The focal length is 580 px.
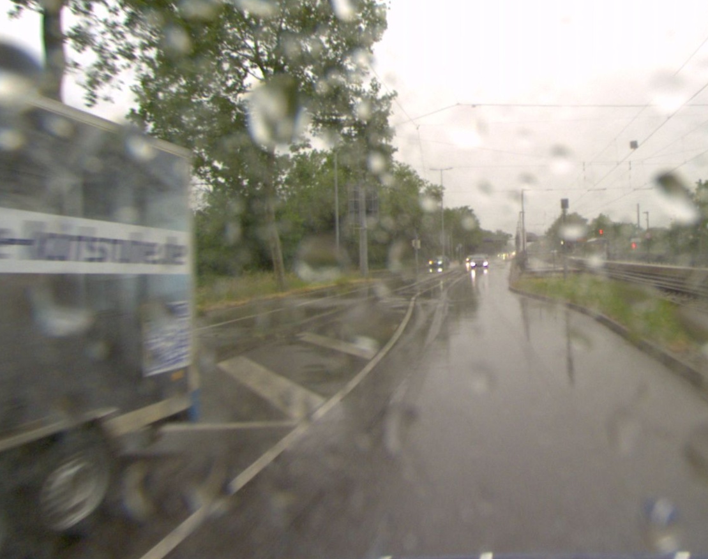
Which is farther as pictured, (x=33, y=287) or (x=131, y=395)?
(x=131, y=395)

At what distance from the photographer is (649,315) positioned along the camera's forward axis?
10.3m

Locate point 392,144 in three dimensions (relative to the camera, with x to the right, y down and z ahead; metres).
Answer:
(1.97, -5.89, 25.54)

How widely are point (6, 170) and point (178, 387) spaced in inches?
83.7

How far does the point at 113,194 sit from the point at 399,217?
7497 cm

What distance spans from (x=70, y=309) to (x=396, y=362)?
20.2ft

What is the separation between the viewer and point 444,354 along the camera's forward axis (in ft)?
32.5

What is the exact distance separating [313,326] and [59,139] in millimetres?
11720

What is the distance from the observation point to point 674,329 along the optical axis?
869 cm

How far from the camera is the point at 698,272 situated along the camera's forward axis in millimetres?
26893

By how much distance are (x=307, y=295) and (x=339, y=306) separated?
19.2 feet

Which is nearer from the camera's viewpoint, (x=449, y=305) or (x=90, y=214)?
(x=90, y=214)

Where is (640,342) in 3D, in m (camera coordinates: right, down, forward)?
(4.60, 1.03, 8.51)

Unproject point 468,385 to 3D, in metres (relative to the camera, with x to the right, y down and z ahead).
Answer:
(1.55, 1.38, 7.40)

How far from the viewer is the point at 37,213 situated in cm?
394

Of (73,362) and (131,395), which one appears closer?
(73,362)

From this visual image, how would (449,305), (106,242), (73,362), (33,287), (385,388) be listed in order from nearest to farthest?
1. (33,287)
2. (73,362)
3. (106,242)
4. (385,388)
5. (449,305)

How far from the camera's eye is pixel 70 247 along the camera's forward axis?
13.6 ft

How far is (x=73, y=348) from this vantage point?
417 cm

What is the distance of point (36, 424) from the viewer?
153 inches

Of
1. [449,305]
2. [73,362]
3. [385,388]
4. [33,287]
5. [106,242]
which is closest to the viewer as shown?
[33,287]

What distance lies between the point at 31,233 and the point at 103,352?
3.05ft

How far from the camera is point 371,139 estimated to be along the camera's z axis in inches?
971
